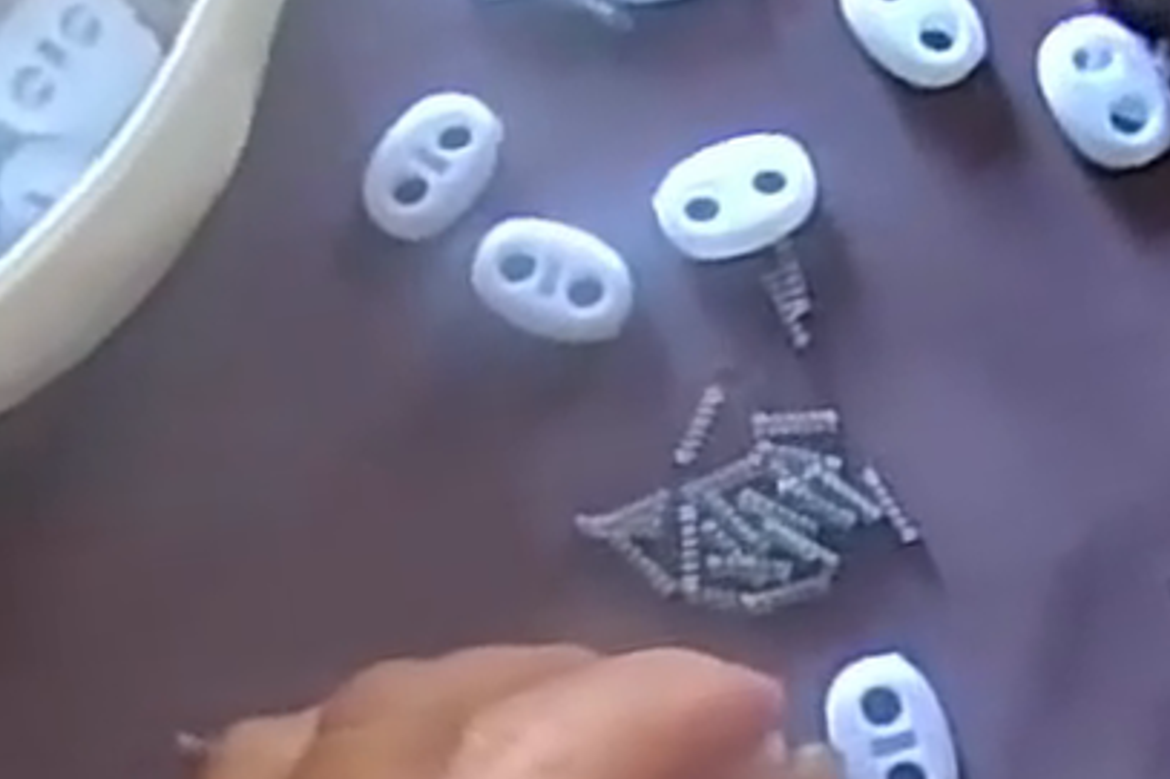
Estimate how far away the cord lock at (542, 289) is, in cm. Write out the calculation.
Edges: (470, 280), (633, 280)
Physical size ≈ 2.3 cm
Apparent size = 633 − 470 = 163 px
Focal length ≈ 2200 px
Depth = focal length × physical size ÷ apparent size = 2200 × 2.3 ÷ 163 = 31.0 cm
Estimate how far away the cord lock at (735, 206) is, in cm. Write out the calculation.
Edges: (652, 197), (818, 196)
Physical size ≈ 2.3 cm
Apparent size = √((818 − 652)² + (197 − 196)²) = 166 px
Depth = focal length × physical size ÷ apparent size = 2200 × 2.3 ÷ 166 = 30.5 cm
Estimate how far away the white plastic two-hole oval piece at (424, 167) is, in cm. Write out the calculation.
Edges: (482, 101), (381, 231)
Physical size ≈ 2.3 cm
Apparent size = √((482 − 381)² + (231 − 101)²) = 165 px
Depth = focal length × physical size ÷ apparent size = 2200 × 2.3 ÷ 165 = 30.7 cm
